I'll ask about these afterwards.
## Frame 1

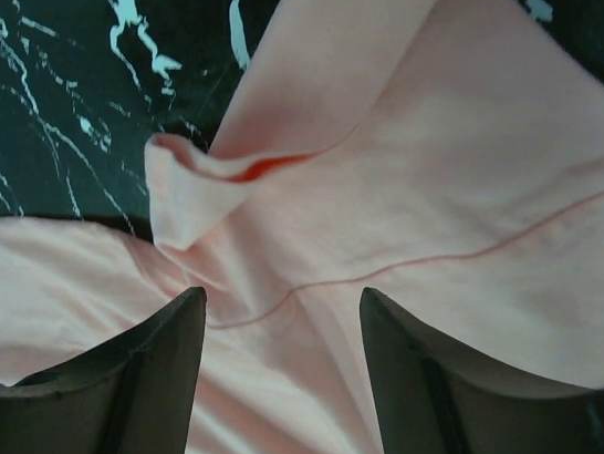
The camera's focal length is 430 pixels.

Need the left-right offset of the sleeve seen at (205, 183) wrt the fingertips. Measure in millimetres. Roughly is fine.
30 millimeters left
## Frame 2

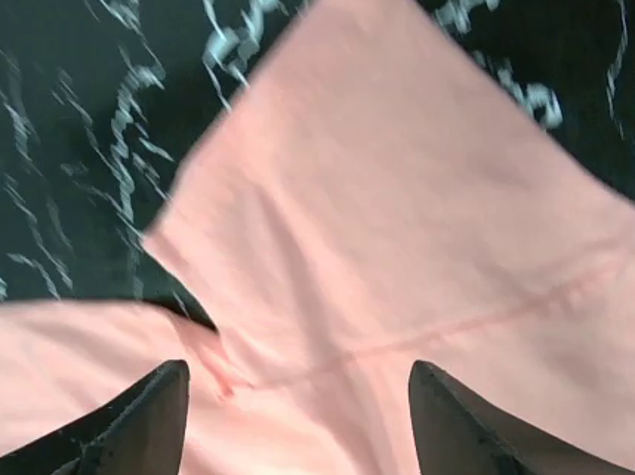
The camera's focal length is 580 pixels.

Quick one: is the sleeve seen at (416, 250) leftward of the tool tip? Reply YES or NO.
NO
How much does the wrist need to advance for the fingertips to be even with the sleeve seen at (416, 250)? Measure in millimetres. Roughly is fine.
approximately 118 millimeters
